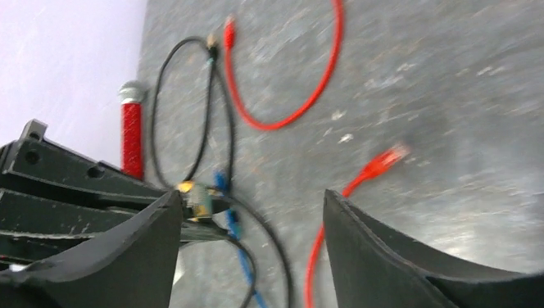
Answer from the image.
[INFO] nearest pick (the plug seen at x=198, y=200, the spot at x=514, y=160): plug seen at x=198, y=200
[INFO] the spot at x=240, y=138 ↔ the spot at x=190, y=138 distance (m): 0.135
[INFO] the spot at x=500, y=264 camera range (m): 0.225
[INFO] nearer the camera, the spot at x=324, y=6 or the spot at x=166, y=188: spot at x=324, y=6
